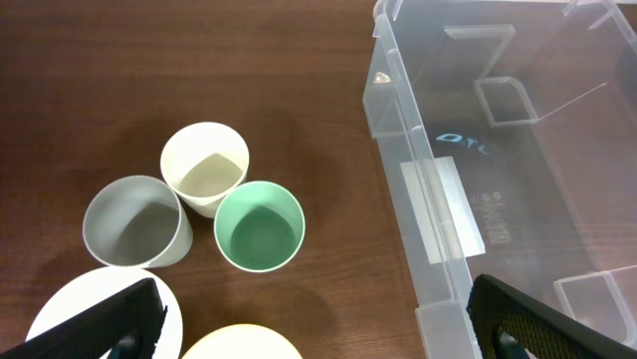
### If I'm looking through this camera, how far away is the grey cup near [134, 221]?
0.319 metres

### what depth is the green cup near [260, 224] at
0.351 metres

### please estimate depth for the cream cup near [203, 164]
0.346 metres

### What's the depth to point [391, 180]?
0.376 metres

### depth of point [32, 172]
0.352 metres

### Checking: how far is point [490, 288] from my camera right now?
0.086 metres

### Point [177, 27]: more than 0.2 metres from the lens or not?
yes

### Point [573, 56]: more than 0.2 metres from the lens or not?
yes

